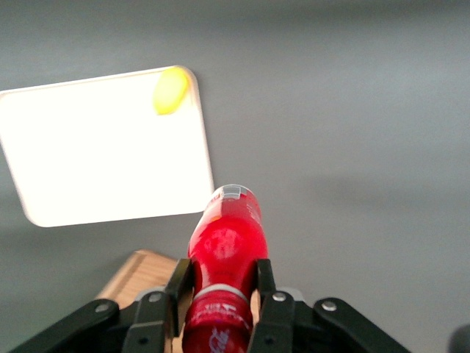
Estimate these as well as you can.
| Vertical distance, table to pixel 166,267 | 0.037m |
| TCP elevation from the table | 0.366m |
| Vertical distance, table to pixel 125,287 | 0.094m |
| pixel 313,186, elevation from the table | 0.000m |
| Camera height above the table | 0.503m |
